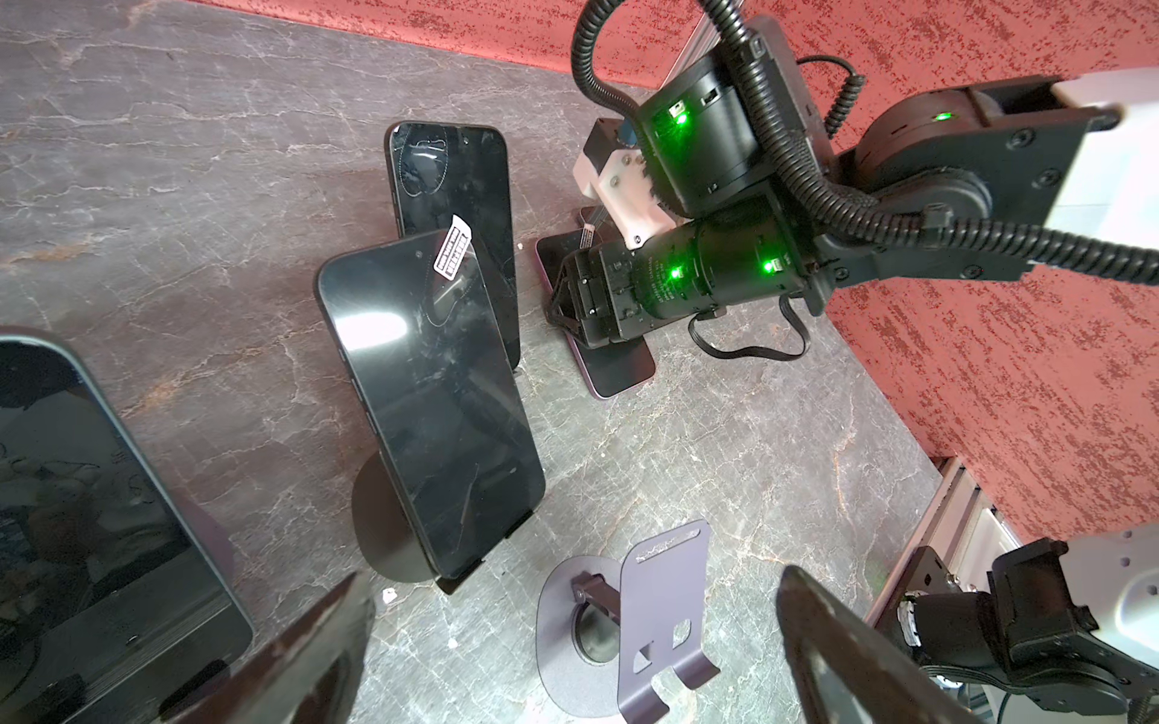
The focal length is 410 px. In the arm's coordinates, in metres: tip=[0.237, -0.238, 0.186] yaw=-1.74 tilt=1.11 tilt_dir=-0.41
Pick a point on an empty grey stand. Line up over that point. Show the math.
Empty grey stand: pixel (658, 620)
Spot straight below the gripper: (436, 629)
Gap right in the picture: about 0.094 m
Gap up in the picture: about 0.001 m
Picture right, in the arm's axes = (cos(yaw), sin(yaw)) = (cos(-1.74), sin(-1.74)) = (-0.168, -0.986)
Picture up, in the arm's axes = (-sin(yaw), cos(yaw)) = (0.986, -0.168)
Move = gap right * picture right + gap up * picture up = 0.094 * (-0.168, -0.986) + 0.001 * (0.986, -0.168) = (-0.015, -0.093) m
Target = tip + move = (0.237, -0.238) + (-0.015, -0.093) = (0.222, -0.331) m
Length of the move = sqrt((-0.015)^2 + (-0.093)^2) = 0.094 m
Lined up before moving (within 0.02 m)? 0.094 >= 0.02, so no
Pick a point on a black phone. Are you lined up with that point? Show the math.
Black phone: pixel (432, 407)
Spot straight below the gripper: (436, 629)
Gap right in the picture: about -0.031 m
Gap up in the picture: about 0.075 m
Picture right, in the arm's axes = (cos(yaw), sin(yaw)) = (cos(-1.74), sin(-1.74)) = (-0.168, -0.986)
Picture up, in the arm's axes = (-sin(yaw), cos(yaw)) = (0.986, -0.168)
Move = gap right * picture right + gap up * picture up = -0.031 * (-0.168, -0.986) + 0.075 * (0.986, -0.168) = (0.079, 0.018) m
Target = tip + move = (0.237, -0.238) + (0.079, 0.018) = (0.316, -0.220) m
Length of the move = sqrt(0.079^2 + 0.018^2) = 0.081 m
Lined up (within 0.02 m)? 0.081 >= 0.02, so no
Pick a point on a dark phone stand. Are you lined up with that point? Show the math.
Dark phone stand: pixel (376, 520)
Spot straight below the gripper: (436, 629)
Gap right in the picture: about -0.043 m
Gap up in the picture: about 0.049 m
Picture right, in the arm's axes = (cos(yaw), sin(yaw)) = (cos(-1.74), sin(-1.74)) = (-0.168, -0.986)
Picture up, in the arm's axes = (-sin(yaw), cos(yaw)) = (0.986, -0.168)
Move = gap right * picture right + gap up * picture up = -0.043 * (-0.168, -0.986) + 0.049 * (0.986, -0.168) = (0.056, 0.034) m
Target = tip + move = (0.237, -0.238) + (0.056, 0.034) = (0.293, -0.204) m
Length of the move = sqrt(0.056^2 + 0.034^2) = 0.066 m
Lined up (within 0.02 m)? 0.066 >= 0.02, so no
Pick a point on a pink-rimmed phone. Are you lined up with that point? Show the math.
Pink-rimmed phone: pixel (617, 370)
Spot straight below the gripper: (436, 629)
Gap right in the picture: about 0.128 m
Gap up in the picture: about 0.188 m
Picture right, in the arm's axes = (cos(yaw), sin(yaw)) = (cos(-1.74), sin(-1.74)) = (-0.168, -0.986)
Picture up, in the arm's axes = (-sin(yaw), cos(yaw)) = (0.986, -0.168)
Move = gap right * picture right + gap up * picture up = 0.128 * (-0.168, -0.986) + 0.188 * (0.986, -0.168) = (0.164, -0.158) m
Target = tip + move = (0.237, -0.238) + (0.164, -0.158) = (0.401, -0.396) m
Length of the move = sqrt(0.164^2 + (-0.158)^2) = 0.228 m
Lined up (within 0.02 m)? 0.228 >= 0.02, so no
